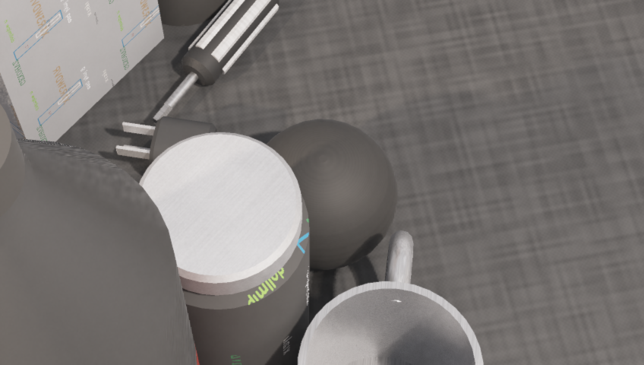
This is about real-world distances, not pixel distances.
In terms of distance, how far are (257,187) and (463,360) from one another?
120mm

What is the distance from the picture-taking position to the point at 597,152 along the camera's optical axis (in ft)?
2.112

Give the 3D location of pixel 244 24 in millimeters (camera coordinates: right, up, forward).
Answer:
(-38, 78, 653)

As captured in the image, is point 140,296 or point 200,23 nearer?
point 140,296

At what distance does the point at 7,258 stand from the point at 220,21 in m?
0.357

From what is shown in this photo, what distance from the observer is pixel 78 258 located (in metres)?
0.324

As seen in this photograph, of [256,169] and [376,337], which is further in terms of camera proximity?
[376,337]

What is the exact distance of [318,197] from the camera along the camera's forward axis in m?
0.560

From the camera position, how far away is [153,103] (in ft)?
2.146

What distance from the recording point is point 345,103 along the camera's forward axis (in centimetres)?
65.5

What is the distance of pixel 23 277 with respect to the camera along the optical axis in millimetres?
313

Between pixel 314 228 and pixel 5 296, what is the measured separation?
261 mm

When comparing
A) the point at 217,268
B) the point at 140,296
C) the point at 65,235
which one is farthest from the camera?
the point at 217,268

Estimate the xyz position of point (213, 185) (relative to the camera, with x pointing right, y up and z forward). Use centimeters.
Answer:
(-3.9, -0.1, 47.3)

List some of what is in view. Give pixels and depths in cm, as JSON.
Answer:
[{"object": "ball", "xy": [339, 188], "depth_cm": 56.1}, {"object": "jar", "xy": [236, 246], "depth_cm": 46.2}]

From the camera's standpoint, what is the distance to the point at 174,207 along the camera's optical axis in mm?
469

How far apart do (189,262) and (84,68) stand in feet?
0.638

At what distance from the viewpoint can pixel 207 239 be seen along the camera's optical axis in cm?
46.3
